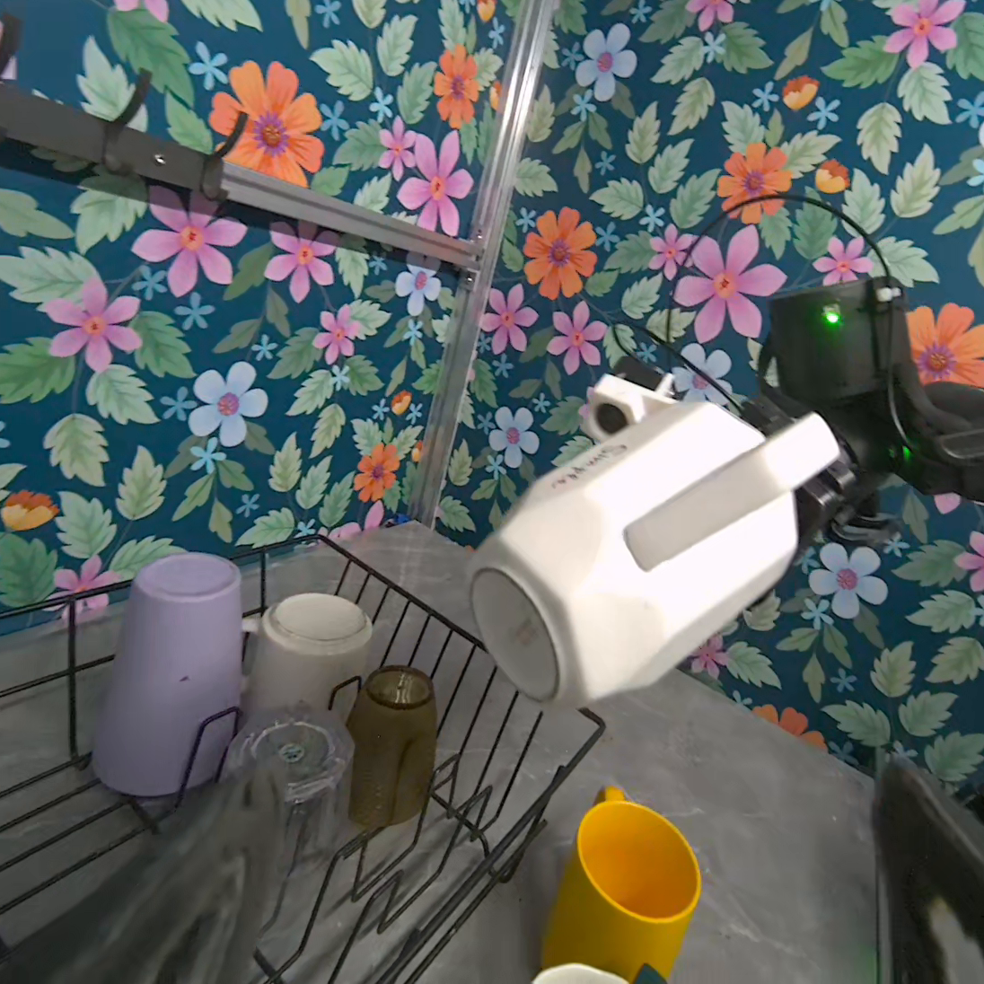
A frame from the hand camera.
> If y grows downward from the top of the photo, does the lavender tumbler have a smaller y than the glossy yellow ceramic mug?
Options: yes | no
yes
> Reading this image like a line of Arabic text, which would you reach first, the glossy yellow ceramic mug or the lavender tumbler?
Options: the glossy yellow ceramic mug | the lavender tumbler
the glossy yellow ceramic mug
> Should the camera swing right or left to carry the lavender tumbler away from the centre of the view?
Options: right | left
right
